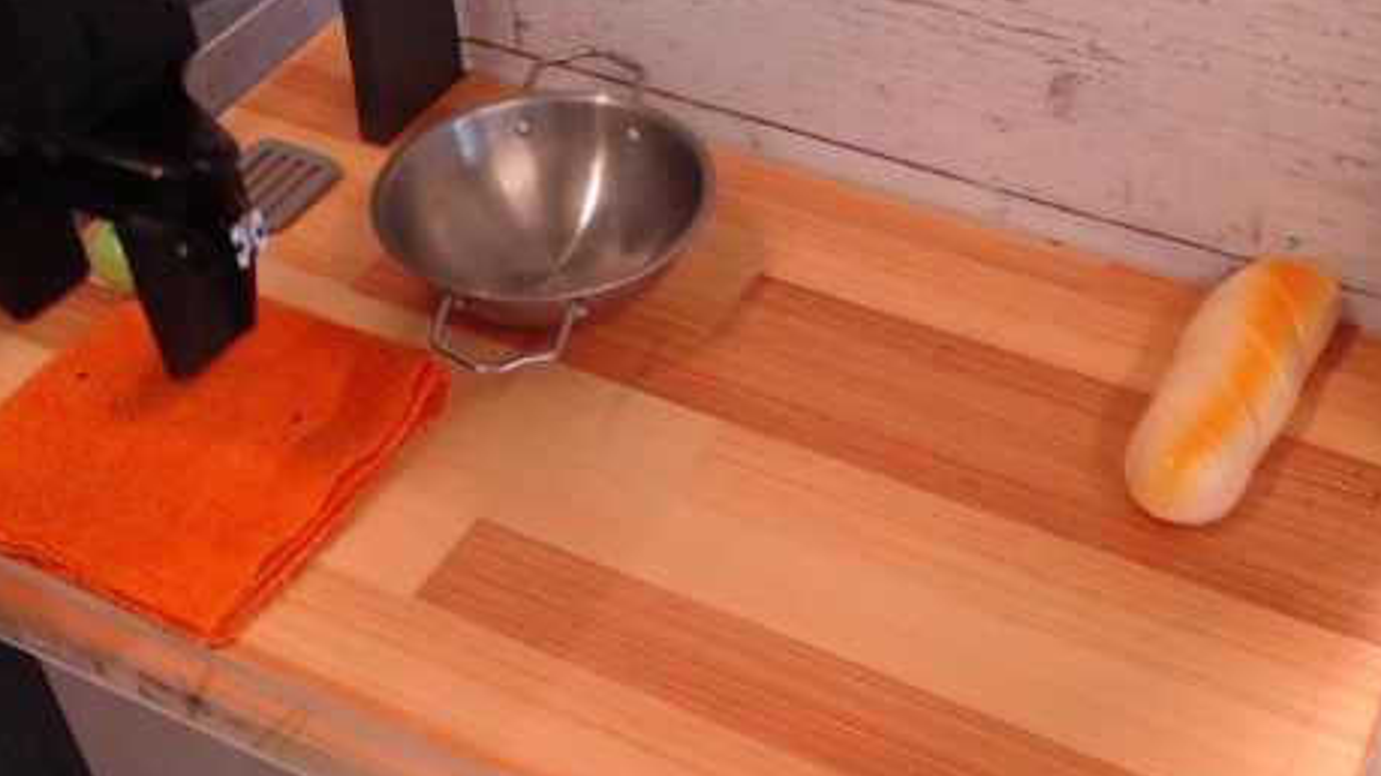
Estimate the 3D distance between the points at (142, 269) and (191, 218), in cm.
1.9
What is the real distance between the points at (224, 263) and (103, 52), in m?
0.053
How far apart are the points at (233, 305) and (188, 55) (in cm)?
6.0
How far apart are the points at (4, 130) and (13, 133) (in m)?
0.003
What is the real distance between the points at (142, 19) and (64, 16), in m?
0.024
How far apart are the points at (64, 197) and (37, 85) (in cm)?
4.0
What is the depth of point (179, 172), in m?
0.413
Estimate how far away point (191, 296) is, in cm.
42.1
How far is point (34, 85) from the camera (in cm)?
39.9
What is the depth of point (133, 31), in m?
0.415
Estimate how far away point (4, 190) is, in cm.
44.9
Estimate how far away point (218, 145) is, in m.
0.401
